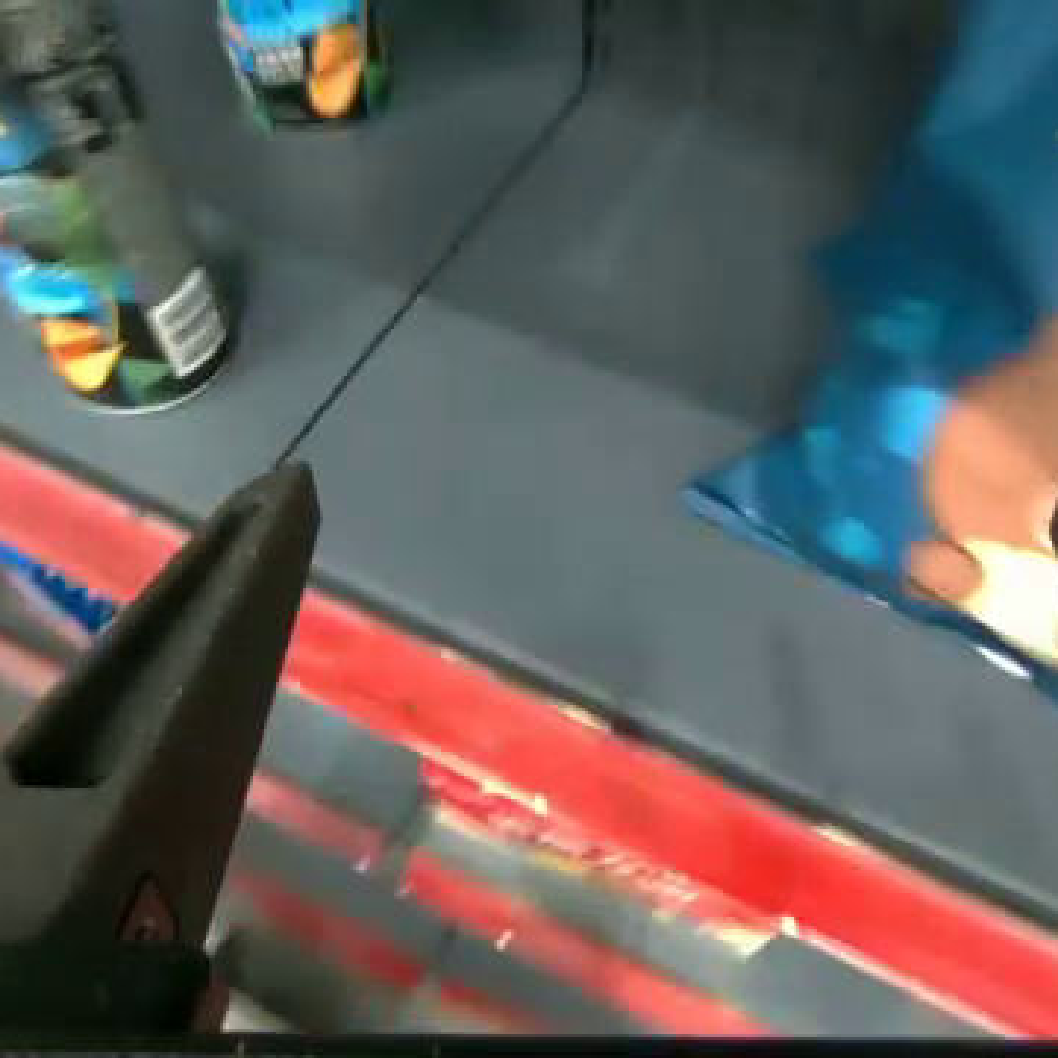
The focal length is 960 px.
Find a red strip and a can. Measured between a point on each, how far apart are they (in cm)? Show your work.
Red strip: pixel (977, 959), depth: about 27.1 cm
Can: pixel (307, 48), depth: about 35.7 cm
Difference across the image: about 37.2 cm
Depth difference = 35.7 - 27.1 = 8.6 cm
Distance = sqrt(difference across the image^2 + depth difference^2) = sqrt(37.2^2 + 8.6^2) = 38.2 cm
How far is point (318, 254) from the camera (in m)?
0.361
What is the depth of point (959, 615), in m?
0.253
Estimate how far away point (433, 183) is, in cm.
38.3
